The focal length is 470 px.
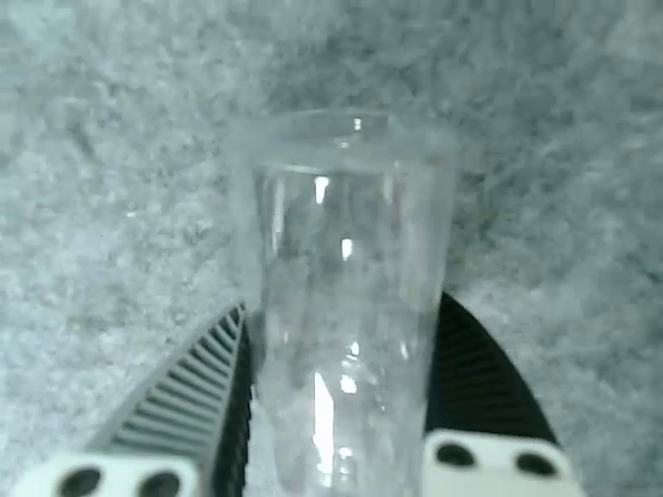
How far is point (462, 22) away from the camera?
3.57 inches

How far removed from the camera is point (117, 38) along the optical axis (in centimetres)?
9.1

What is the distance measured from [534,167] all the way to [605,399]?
8.8cm

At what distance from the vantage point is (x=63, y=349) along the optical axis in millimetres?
126

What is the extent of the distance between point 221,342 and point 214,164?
0.049 meters

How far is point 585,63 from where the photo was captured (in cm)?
9.3

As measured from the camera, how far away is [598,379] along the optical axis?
14.3 cm

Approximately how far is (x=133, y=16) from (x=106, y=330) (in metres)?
0.077

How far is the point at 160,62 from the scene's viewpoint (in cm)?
9.4

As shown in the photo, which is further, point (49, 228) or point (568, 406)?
point (568, 406)

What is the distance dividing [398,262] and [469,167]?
36 mm

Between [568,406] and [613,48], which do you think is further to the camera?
[568,406]

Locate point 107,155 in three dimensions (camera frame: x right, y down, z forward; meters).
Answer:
(-0.047, -0.020, 0.101)

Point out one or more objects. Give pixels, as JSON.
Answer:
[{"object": "clear bottle", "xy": [347, 208]}]

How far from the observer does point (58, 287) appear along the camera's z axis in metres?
0.116

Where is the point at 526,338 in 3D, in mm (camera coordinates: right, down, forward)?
(56, 26, 133)

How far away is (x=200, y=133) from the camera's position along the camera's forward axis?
0.330 feet

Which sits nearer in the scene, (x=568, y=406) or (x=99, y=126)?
(x=99, y=126)
